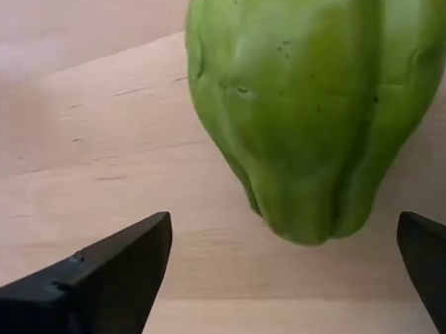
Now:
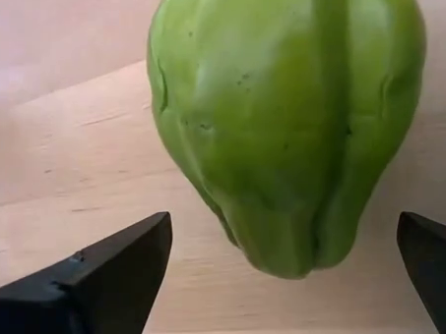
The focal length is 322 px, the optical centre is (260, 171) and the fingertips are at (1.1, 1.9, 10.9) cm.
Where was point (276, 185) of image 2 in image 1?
[305, 149]
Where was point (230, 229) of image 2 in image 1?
[254, 194]
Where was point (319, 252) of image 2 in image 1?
[338, 222]
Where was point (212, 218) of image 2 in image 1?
[232, 188]
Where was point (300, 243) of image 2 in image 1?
[321, 211]
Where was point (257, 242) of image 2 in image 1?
[280, 208]
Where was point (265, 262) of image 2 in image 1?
[286, 229]
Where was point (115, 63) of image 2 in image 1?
[146, 36]
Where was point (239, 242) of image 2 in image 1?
[262, 208]
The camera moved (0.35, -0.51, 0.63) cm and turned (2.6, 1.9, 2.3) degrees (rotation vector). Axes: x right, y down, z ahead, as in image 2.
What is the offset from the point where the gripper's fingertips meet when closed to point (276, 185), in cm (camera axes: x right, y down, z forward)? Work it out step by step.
In image 1: (305, 149)
Lens distortion: small
Without the rotation = (305, 149) rotated by (-2.6, -1.9, -2.3) degrees = (293, 162)
Parallax in y = 162 - 185 = -23 px
Pixels from centre = 162 - 171 = -9 px
Depth = (focal length · move down - pixels from centre · move ahead) / parallax = (322 · (-0.51) - (-9) · 0.63) / (-23) = (-164.22 - (-5.67)) / (-23) = -158.55 / (-23) = 6.9 cm
Right of the camera = (x - centre x) · depth / focal length = (276 - 260) · 6.9 / 322 = 0.3 cm
Down from the camera = (y - centre y) · depth / focal length = (185 - 171) · 6.9 / 322 = 0.3 cm
From the fingertips = (right, down, depth) - fingertips = (0.3, 0.3, 6.9) - (1.1, 1.9, 10.9) = (-0.8, -1.6, -4.0) cm
Between the fingers? no
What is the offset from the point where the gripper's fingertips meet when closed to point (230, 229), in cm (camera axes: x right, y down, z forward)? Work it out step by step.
In image 1: (254, 194)
Lens distortion: small
Without the rotation = (254, 194) rotated by (-2.6, -1.9, -2.3) degrees = (244, 209)
Parallax in y = 209 - 229 = -20 px
Pixels from centre = 209 - 171 = 38 px
Depth = (focal length · move down - pixels from centre · move ahead) / parallax = (322 · (-0.51) - 38 · 0.63) / (-20) = (-164.22 - 23.94) / (-20) = -188.16 / (-20) = 9.4 cm
Right of the camera = (x - centre x) · depth / focal length = (230 - 260) · 9.4 / 322 = -0.9 cm
Down from the camera = (y - centre y) · depth / focal length = (229 - 171) · 9.4 / 322 = 1.7 cm
From the fingertips = (right, down, depth) - fingertips = (-0.9, 1.7, 9.4) - (1.1, 1.9, 10.9) = (-2.0, -0.2, -1.5) cm
Between the fingers? yes
